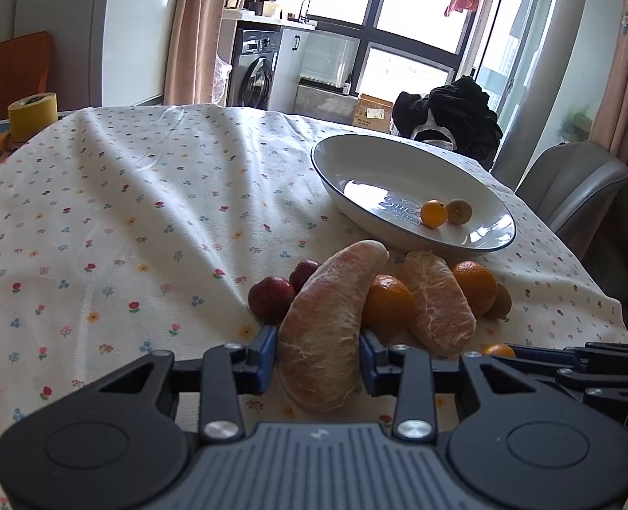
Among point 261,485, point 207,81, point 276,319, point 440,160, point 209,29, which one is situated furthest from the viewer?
point 207,81

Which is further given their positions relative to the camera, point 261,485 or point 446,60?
point 446,60

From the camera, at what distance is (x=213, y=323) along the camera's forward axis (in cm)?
16.6

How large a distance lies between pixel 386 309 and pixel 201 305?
3.88 inches

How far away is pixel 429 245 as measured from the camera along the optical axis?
217 millimetres

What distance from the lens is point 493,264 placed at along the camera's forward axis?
0.277 m

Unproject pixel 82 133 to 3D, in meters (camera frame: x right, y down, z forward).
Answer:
(-0.281, -0.147, 0.306)

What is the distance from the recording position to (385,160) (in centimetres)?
35.5

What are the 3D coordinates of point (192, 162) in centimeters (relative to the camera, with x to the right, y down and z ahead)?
(-12.0, -9.1, 30.3)

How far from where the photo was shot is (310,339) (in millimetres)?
147

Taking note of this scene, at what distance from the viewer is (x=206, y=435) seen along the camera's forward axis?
0.181 ft

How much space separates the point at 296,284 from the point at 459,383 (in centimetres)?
11.5

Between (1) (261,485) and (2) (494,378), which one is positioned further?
(2) (494,378)

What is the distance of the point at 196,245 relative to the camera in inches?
7.92

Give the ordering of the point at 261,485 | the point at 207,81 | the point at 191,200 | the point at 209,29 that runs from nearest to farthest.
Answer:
the point at 261,485, the point at 191,200, the point at 209,29, the point at 207,81

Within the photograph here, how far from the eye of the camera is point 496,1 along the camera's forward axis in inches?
55.68

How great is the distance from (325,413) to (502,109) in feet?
5.502

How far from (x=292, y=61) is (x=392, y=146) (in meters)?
2.278

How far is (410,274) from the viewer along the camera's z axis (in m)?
0.187

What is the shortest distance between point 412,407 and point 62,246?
22.9 centimetres

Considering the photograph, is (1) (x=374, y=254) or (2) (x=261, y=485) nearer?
(2) (x=261, y=485)

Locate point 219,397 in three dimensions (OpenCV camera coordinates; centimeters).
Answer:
(-2.2, 3.4, 7.0)

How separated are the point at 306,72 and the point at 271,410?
9.667ft
